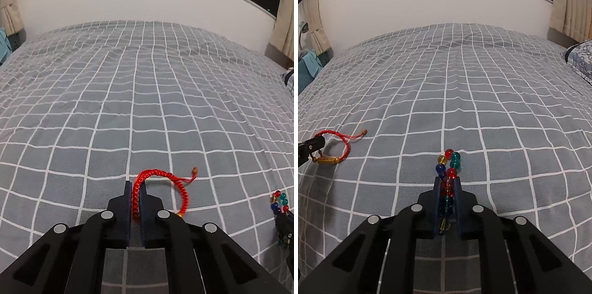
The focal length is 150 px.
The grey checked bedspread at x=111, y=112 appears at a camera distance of 22.8 cm.
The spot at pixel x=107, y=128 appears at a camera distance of 20.3 cm.
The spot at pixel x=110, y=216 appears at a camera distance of 6.7 cm.
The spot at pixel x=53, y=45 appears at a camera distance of 49.3 cm.
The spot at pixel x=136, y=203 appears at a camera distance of 10.0 cm.
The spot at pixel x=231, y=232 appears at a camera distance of 12.2 cm.
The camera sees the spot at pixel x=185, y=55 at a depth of 48.0 cm.
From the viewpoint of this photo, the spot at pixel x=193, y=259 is 4.2 cm away.
